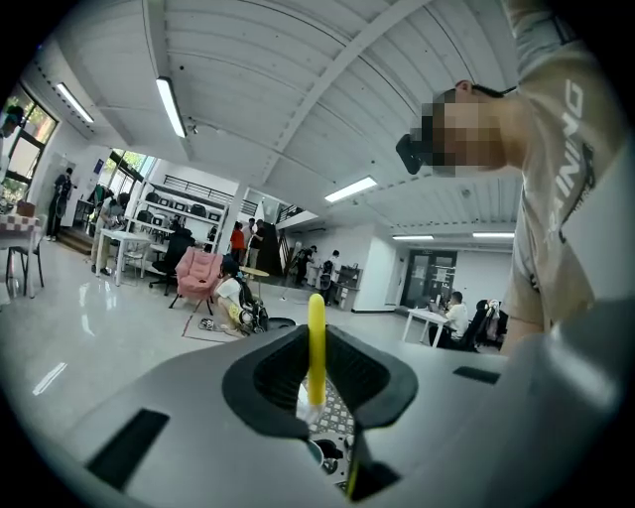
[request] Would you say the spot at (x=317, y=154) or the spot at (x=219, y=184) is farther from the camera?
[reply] I'd go with the spot at (x=219, y=184).
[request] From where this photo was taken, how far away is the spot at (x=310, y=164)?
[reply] 2.51 metres or so.
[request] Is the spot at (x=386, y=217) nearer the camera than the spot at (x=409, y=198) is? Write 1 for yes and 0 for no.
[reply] 0
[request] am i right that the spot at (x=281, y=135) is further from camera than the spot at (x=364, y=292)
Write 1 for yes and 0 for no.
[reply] 0
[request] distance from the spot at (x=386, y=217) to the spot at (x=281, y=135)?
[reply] Looks like 3.30 metres.
